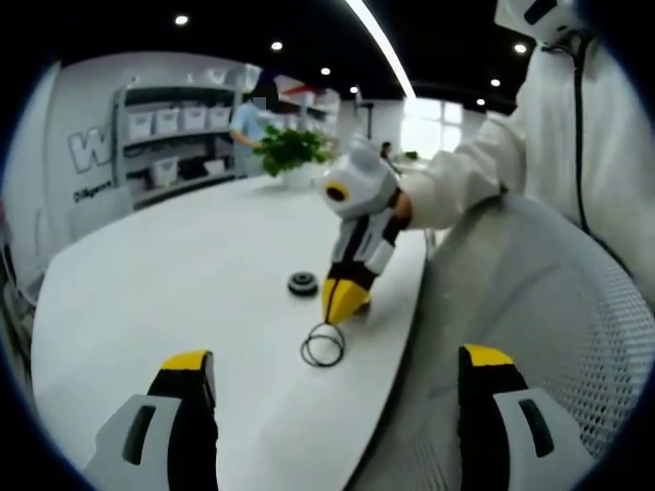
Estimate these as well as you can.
Question: The wheel at pixel (302,283) is how far from the camera?
Answer: 29.7 centimetres

Question: Distance of point (396,262) from the lens?
Answer: 39.6 centimetres

Question: What's the camera's distance to point (321,94)?
Answer: 359.8 centimetres

Question: what's the real distance the wheel at pixel (302,283) to point (386,278)
Answer: 13.9 centimetres

Question: Am I right that point (417,193) is closer to the camera than point (501,302), or not?
Answer: no

